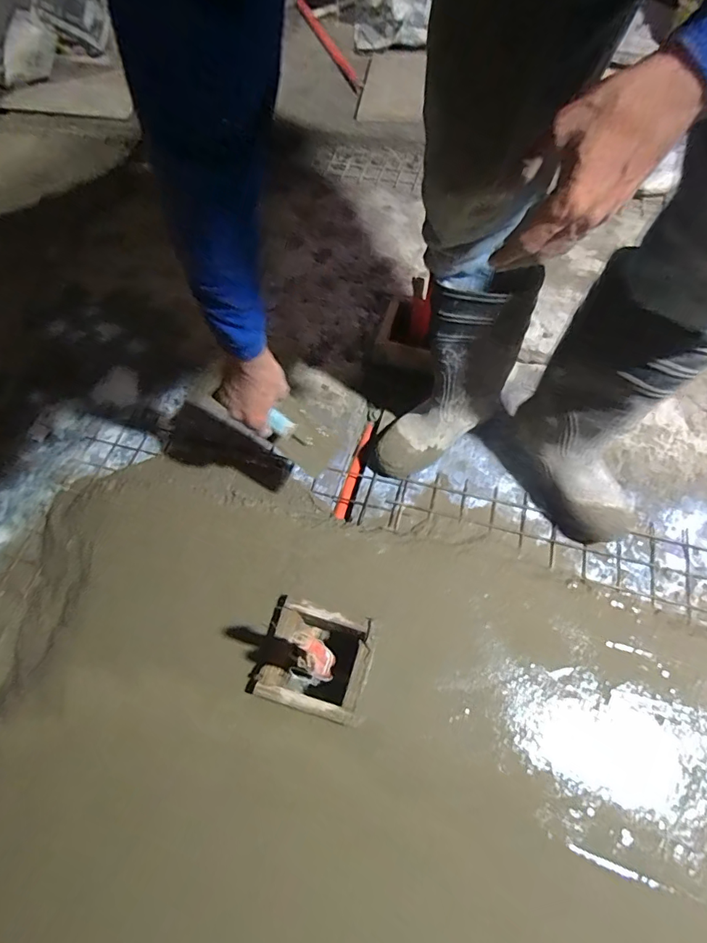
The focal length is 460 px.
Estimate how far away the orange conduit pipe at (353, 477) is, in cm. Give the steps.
Opposite edges: (370, 421), (338, 520)
Real size ≈ 21.4 cm
Size in pixels = √((370 - 338)² + (520 - 421)²) = 104 px
Depth = focal length × real size / size in pixels = 460 × 21.4 / 104 = 94.7 cm
